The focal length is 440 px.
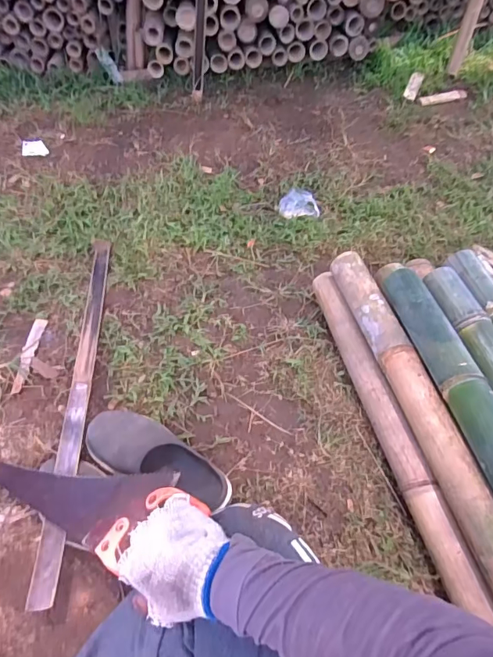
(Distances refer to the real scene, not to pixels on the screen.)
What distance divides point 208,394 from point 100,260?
0.505 m

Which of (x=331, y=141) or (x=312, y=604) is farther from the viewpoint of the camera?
(x=331, y=141)

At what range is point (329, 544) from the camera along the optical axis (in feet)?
2.257

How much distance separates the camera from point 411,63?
71.24 inches

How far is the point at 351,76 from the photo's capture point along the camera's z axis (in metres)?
1.836

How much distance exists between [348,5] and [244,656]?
202.6 centimetres

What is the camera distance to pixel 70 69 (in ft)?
6.084

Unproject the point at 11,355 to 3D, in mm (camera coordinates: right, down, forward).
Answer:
(-492, 57, 924)

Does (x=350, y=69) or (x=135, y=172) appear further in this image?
(x=350, y=69)

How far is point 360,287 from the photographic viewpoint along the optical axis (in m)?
0.890

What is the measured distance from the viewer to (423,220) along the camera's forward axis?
1249mm

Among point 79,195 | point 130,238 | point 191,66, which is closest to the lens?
point 130,238

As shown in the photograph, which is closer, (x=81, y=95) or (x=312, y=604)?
(x=312, y=604)

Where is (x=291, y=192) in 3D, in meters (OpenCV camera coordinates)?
(0.140, -0.420, 1.362)

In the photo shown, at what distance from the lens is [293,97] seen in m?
1.763

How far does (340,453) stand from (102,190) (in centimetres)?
106.2

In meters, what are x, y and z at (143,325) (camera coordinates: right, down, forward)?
(-0.232, -0.007, 0.991)

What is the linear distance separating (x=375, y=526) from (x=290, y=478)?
152mm

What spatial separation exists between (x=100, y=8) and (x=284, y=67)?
75.6 centimetres

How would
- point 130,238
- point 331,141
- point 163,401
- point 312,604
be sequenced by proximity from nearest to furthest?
point 312,604
point 163,401
point 130,238
point 331,141

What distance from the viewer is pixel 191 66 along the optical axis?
5.716ft

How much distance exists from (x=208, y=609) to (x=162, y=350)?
1.917 ft

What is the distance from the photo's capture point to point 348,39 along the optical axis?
5.763 ft
